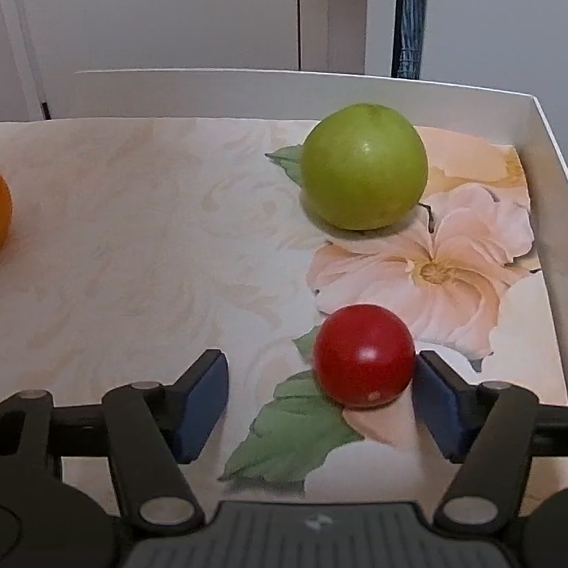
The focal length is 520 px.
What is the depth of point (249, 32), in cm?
110.9
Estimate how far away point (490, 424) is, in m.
0.081
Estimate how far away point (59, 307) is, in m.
0.186
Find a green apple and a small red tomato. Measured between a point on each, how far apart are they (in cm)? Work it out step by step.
Green apple: at (365, 164), depth: about 19.4 cm
Small red tomato: at (365, 355), depth: about 14.7 cm
Gap in the image plane: about 6.2 cm
Depth gap = 19.4 - 14.7 = 4.7 cm
Total distance = sqrt(gap in the image plane^2 + depth gap^2) = sqrt(6.2^2 + 4.7^2) = 7.8 cm
